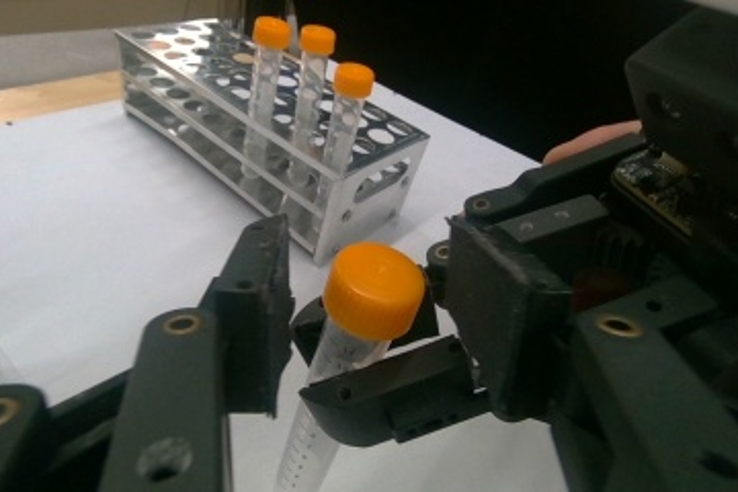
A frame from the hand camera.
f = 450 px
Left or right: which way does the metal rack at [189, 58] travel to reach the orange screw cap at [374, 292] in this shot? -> Right.
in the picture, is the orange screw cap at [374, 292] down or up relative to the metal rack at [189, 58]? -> Down.
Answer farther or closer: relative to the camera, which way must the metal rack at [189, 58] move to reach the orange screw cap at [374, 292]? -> Closer.
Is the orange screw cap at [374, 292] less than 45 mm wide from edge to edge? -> Yes.
